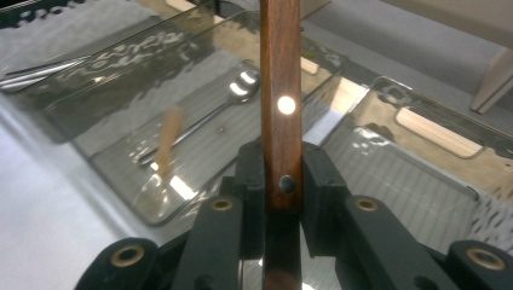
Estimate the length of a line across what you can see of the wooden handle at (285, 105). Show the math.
Physical size ≈ 1.3 cm
Edge pixels: (262, 105), (301, 105)
Apparent size = 301 - 262 = 39 px
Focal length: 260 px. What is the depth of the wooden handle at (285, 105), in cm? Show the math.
Distance = focal length · physical size / apparent size = 260 · 1.3 / 39 = 8.7 cm
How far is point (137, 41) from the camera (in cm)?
29.5
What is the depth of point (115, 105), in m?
0.316
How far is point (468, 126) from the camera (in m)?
0.250
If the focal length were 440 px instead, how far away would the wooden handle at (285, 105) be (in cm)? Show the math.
Distance = focal length · physical size / apparent size = 440 · 1.3 / 39 = 14.7 cm
